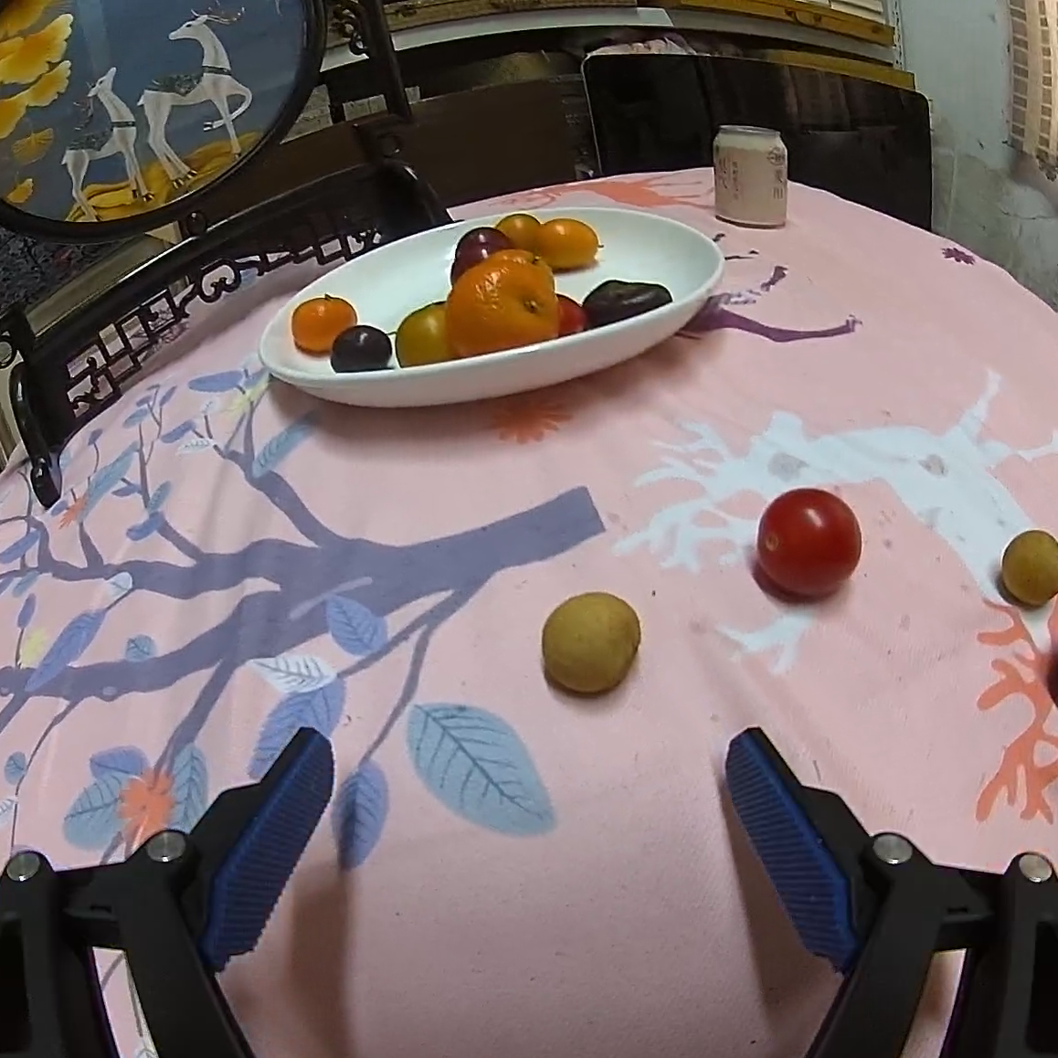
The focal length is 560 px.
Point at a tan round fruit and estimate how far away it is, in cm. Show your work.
Pixel: (591, 641)
Edge pixels: (591, 592), (591, 698)
Span in the image = 698 - 592 = 106 px
Physical span ≈ 2.7 cm
Distance = focal length * physical span / span in the image = 560 * 2.7 / 106 = 14.3 cm
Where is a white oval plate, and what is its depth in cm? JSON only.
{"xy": [645, 246], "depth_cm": 30.7}
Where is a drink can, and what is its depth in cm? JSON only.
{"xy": [752, 176], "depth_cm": 34.5}
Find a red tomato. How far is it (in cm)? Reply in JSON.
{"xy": [809, 540], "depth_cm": 13.6}
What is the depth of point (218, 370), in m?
0.32
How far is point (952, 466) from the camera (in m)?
0.18
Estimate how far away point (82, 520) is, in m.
0.25
